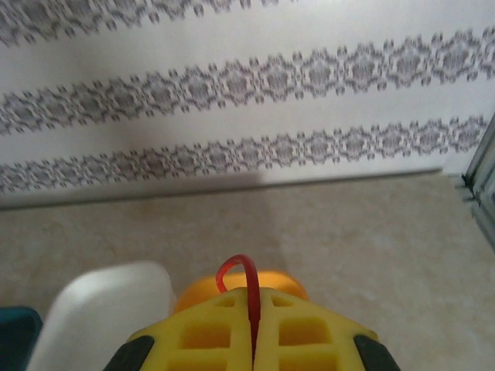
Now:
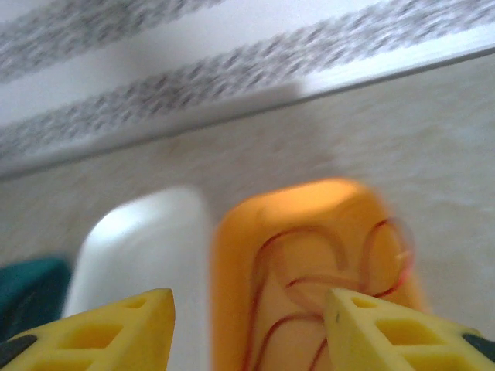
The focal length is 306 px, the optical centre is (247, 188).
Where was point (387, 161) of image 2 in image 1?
[320, 253]
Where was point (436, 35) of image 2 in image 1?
[367, 158]
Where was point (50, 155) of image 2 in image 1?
[25, 196]
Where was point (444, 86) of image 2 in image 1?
[370, 197]
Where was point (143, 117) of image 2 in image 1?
[124, 179]
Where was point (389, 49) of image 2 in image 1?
[333, 161]
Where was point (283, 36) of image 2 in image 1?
[253, 138]
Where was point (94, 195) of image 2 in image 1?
[65, 244]
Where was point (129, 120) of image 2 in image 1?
[110, 179]
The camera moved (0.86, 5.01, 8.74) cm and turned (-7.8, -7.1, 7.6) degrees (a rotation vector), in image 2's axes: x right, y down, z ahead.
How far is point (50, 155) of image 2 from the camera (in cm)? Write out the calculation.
In image 1: (25, 196)
Lens distortion: small
Corrected for the turn = (25, 196) rotated by (7.8, 7.1, -7.6) degrees = (78, 180)
Disparity in x = 78 − 50 = 28 px
Pixels from centre = 78 − 247 = -169 px
Depth = (focal length × move right − pixels from centre × move ahead) ÷ disparity = (306 × 0.86 − (-169) × 8.74) ÷ 28 = (263.16 − (-1477.06)) ÷ 28 = 1740.22 ÷ 28 = 62.2 cm
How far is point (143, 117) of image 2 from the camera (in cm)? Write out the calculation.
In image 1: (124, 179)
Lens distortion: small
Corrected for the turn = (124, 179) rotated by (7.8, 7.1, -7.6) degrees = (162, 152)
Disparity in y = 152 − 117 = 35 px
Pixels from centre = 152 − 188 = -36 px
Depth = (focal length × move down − pixels from centre × move ahead) ÷ disparity = (306 × 5.01 − (-36) × 8.74) ÷ 35 = (1533.06 − (-314.64)) ÷ 35 = 1847.7 ÷ 35 = 52.8 cm
